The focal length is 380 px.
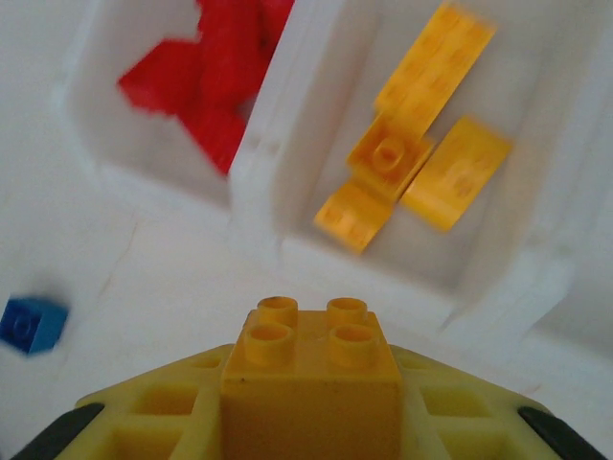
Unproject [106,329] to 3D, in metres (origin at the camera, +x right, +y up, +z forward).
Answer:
(-0.140, -0.070, 0.264)

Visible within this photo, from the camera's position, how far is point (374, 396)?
0.214ft

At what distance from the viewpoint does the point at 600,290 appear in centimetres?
20.1

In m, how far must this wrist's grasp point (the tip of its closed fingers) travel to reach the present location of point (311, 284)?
0.108

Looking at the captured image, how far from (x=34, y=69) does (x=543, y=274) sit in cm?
36.6

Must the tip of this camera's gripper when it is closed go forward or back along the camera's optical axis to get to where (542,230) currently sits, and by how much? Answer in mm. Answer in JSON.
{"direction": "forward", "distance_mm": 44}

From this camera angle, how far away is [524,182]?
0.535 ft

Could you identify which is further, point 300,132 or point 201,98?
point 201,98

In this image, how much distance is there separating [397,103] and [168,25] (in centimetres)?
15.6

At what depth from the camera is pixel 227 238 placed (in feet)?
0.683

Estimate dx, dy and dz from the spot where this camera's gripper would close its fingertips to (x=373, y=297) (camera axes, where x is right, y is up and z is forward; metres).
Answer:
(0.033, 0.000, 0.096)

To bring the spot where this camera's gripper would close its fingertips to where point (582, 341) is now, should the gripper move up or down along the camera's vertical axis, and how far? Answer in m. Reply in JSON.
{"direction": "down", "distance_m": 0.027}

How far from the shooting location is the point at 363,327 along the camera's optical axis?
0.077m

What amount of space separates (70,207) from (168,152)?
3.52 inches

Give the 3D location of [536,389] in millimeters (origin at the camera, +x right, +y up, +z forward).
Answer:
(127, -88, 205)

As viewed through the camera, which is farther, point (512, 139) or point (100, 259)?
point (100, 259)

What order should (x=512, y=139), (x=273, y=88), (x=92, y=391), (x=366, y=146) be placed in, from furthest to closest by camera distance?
1. (x=92, y=391)
2. (x=512, y=139)
3. (x=366, y=146)
4. (x=273, y=88)

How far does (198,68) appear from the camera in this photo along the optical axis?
21.8 cm

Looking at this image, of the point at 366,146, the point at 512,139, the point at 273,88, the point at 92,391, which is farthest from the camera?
the point at 92,391

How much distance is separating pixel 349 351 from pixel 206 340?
201 millimetres

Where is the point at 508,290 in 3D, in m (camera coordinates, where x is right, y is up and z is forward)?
(0.079, -0.024, 0.145)

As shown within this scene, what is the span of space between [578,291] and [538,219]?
0.097 meters

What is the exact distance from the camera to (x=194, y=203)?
0.680ft

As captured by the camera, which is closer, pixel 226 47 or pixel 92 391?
pixel 226 47

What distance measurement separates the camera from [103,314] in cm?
26.6

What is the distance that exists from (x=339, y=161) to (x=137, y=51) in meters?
0.137

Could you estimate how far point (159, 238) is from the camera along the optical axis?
0.260m
